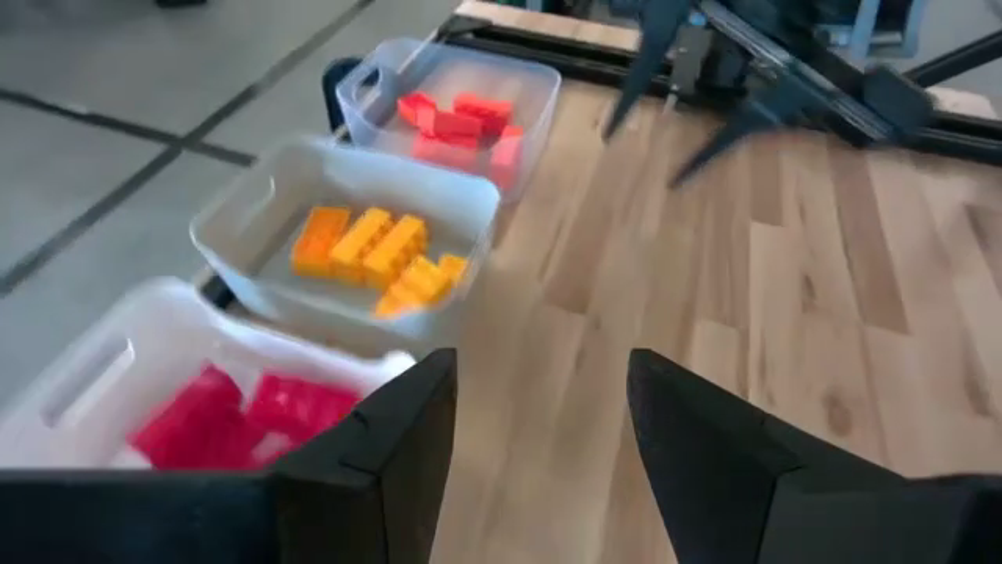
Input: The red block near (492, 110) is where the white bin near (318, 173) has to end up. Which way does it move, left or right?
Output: right
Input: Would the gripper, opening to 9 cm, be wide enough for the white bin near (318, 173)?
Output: Nope.
